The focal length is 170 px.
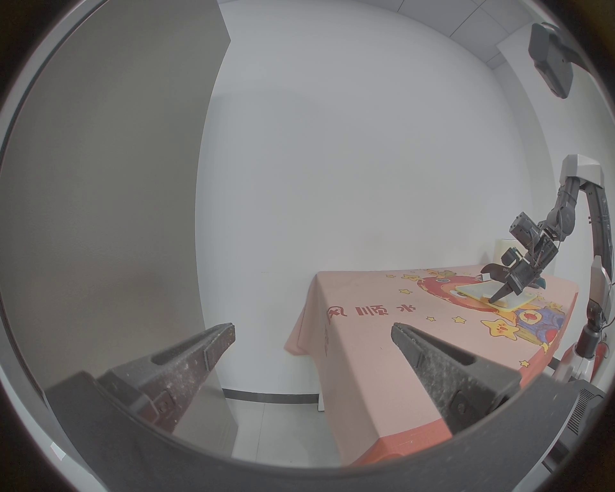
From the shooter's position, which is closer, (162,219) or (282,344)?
(162,219)

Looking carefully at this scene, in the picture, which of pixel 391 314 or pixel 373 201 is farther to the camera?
pixel 373 201

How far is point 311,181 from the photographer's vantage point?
0.615m

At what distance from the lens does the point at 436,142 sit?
625 millimetres

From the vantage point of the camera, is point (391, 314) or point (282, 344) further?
point (282, 344)

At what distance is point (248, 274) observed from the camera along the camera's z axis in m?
0.629

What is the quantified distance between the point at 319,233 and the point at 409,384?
21.28 inches

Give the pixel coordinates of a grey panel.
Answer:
[96,192]

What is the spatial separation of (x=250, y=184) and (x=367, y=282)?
550 millimetres

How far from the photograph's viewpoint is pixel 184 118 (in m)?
0.289

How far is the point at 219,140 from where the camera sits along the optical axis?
572 mm

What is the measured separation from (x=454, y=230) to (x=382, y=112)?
26.42 inches

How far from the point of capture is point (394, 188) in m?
0.635

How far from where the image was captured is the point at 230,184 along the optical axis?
0.595m

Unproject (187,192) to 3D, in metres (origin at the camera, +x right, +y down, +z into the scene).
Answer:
(-0.312, -0.139, 0.369)

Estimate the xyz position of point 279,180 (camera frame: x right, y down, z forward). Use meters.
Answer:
(-0.104, -0.247, 0.607)

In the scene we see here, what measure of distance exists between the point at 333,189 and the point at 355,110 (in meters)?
0.395

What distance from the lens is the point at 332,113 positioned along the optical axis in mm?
591

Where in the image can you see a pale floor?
[282, 430]
